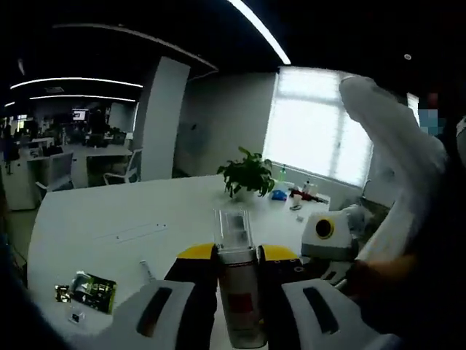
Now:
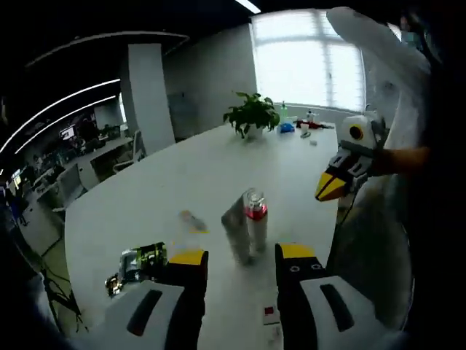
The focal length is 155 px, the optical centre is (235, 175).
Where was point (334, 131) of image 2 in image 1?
[327, 207]
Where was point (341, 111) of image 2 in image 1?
[340, 184]
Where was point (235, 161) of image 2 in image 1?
[213, 222]
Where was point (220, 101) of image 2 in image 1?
[226, 146]
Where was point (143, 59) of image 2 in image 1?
[169, 76]
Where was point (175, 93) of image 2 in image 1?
[187, 123]
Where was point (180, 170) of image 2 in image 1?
[158, 212]
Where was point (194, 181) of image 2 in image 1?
[165, 230]
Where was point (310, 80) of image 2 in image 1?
[318, 147]
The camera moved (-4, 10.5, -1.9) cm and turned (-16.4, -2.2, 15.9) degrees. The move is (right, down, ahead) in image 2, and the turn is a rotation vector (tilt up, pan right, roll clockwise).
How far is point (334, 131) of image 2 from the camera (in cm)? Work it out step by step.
In image 1: (327, 207)
Lens distortion: too large to triangulate
Estimated depth: about 121.3 cm
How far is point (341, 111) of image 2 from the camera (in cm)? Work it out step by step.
In image 1: (340, 184)
Lens distortion: too large to triangulate
Estimated depth: about 173.1 cm
